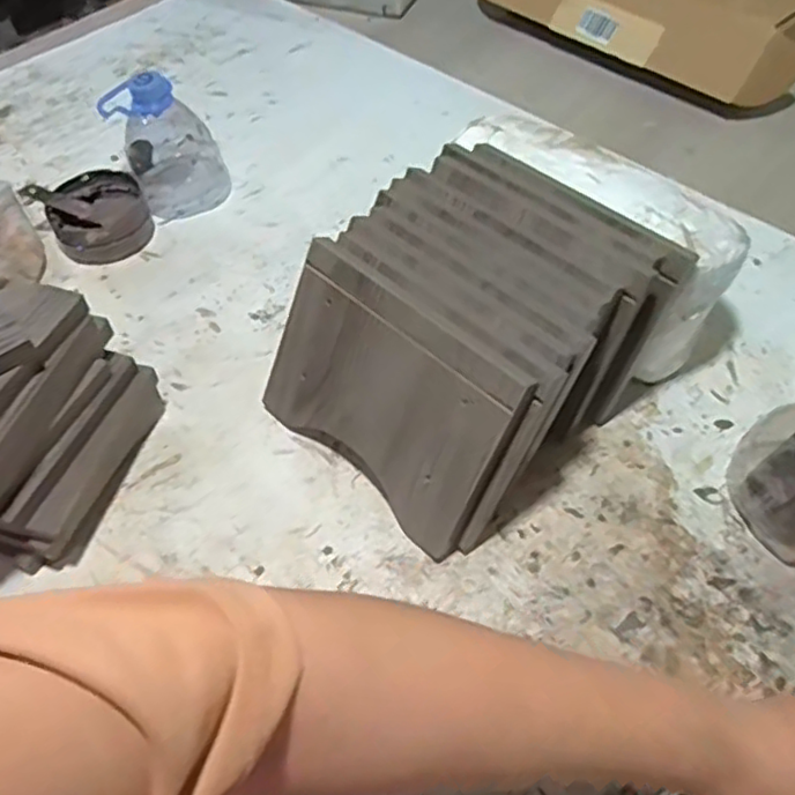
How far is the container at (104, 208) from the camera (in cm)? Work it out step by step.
Edge pixels: (55, 239), (145, 199)
Real size ≈ 9.7 cm
Apparent size = √((145 − 55)² + (239 − 199)²) = 98 px
Focal length ≈ 710 px
Depth = focal length × real size / apparent size = 710 × 9.7 / 98 = 70.3 cm
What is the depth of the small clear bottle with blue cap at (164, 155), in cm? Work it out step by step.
Edge pixels: (130, 77), (203, 213)
Real size ≈ 15.3 cm
Apparent size = √((203 − 130)² + (213 − 77)²) = 154 px
Depth = focal length × real size / apparent size = 710 × 15.3 / 154 = 70.5 cm
